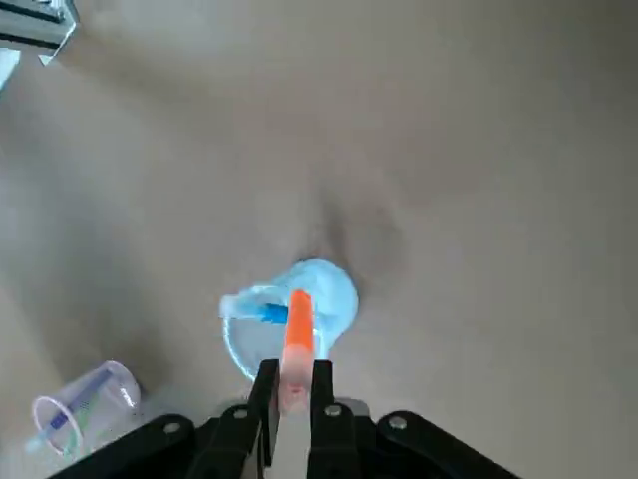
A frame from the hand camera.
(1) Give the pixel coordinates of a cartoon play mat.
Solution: cartoon play mat not visible
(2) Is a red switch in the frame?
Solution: no
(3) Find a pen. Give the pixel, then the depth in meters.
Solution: (267, 314), 0.284 m
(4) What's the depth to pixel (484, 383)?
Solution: ~0.346 m
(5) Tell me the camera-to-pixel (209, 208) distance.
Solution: ~0.420 m
